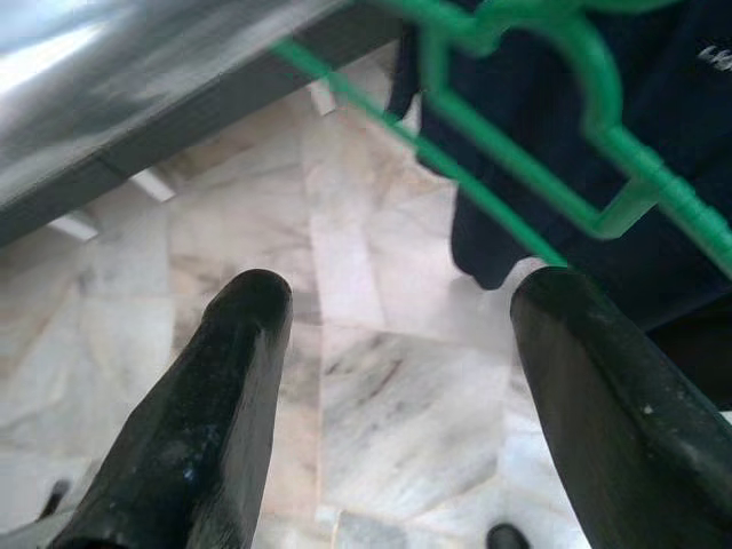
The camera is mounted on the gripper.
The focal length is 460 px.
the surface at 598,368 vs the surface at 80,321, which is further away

the surface at 80,321

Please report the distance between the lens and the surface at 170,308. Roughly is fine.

930 mm

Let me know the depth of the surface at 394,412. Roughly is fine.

810 mm

